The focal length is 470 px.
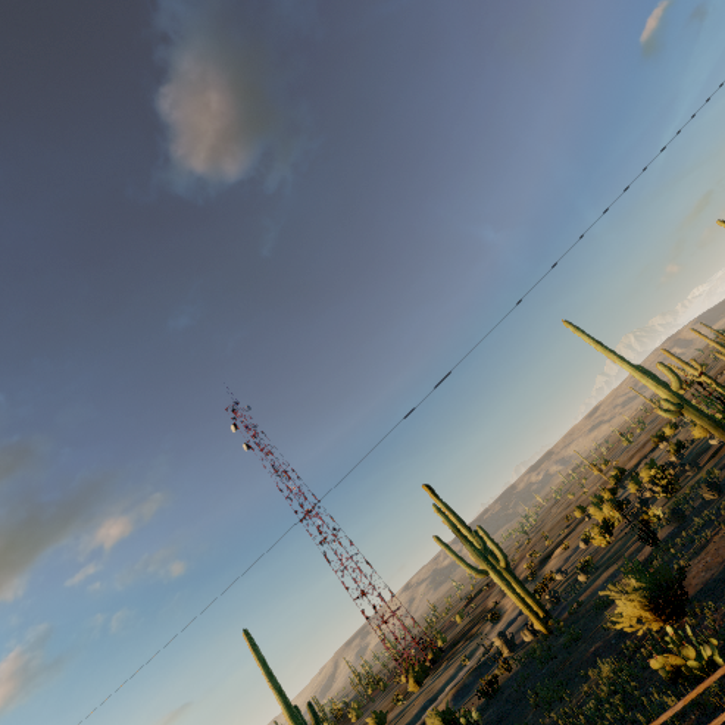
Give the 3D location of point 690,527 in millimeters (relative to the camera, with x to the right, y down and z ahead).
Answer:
(14376, 7120, 23086)

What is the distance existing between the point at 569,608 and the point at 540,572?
4855 cm

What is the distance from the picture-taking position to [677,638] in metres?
11.3

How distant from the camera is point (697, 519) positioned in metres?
22.2

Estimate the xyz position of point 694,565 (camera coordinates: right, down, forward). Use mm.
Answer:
(11496, 6960, 18347)

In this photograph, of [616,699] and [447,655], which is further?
[447,655]

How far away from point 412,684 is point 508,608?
14817 millimetres

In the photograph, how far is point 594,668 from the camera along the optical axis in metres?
17.4

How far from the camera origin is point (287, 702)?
23.7 m

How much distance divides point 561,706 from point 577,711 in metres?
1.16

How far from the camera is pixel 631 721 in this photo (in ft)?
39.8

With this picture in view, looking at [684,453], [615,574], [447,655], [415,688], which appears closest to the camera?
[615,574]

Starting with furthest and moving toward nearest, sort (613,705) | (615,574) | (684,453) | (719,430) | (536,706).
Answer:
(684,453) > (615,574) > (719,430) > (536,706) > (613,705)

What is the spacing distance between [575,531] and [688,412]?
56.0 meters

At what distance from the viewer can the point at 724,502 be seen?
2122 cm

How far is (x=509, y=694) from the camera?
22786 millimetres

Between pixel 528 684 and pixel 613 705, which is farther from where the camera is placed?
pixel 528 684

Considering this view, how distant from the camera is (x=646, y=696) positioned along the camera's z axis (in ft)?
42.0

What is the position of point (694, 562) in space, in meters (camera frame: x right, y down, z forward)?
(11.67, 6.96, 18.62)

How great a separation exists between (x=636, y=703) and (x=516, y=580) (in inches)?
687

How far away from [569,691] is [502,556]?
12.9m

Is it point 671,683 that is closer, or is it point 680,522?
point 671,683

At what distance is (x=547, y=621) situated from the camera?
94.3 feet
